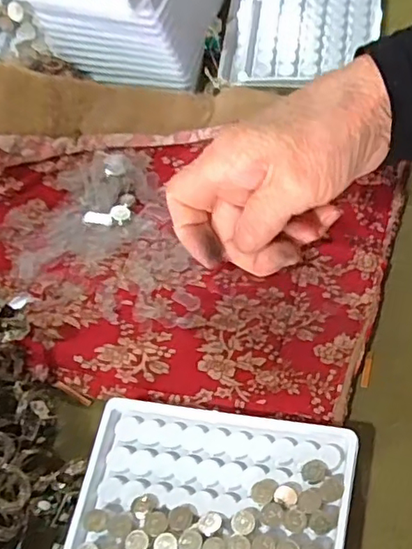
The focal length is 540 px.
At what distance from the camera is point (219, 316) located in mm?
321

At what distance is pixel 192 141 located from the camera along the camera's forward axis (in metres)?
0.39

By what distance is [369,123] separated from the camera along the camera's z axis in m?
0.28

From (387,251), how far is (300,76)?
156 mm

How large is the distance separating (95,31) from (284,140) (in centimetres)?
18.8

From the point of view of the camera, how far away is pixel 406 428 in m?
0.27

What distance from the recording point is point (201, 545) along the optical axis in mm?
234

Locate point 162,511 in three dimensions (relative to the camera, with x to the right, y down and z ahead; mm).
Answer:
(-21, 114, 250)

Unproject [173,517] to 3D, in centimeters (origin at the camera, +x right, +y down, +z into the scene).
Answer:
(-1.6, 11.6, 24.6)

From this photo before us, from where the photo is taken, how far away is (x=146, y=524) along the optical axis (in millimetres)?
247

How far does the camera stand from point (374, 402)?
282 mm

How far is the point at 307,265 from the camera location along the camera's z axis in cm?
33.3

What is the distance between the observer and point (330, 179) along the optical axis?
0.905ft

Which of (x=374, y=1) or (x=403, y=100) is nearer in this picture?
(x=403, y=100)

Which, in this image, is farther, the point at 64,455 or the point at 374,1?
the point at 374,1

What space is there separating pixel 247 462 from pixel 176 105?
24.7 cm

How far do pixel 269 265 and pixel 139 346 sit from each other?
0.282ft

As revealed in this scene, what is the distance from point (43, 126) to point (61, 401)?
17.9 centimetres

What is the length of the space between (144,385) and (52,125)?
18.6cm

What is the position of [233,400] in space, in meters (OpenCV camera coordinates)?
(0.015, 0.070, 0.291)
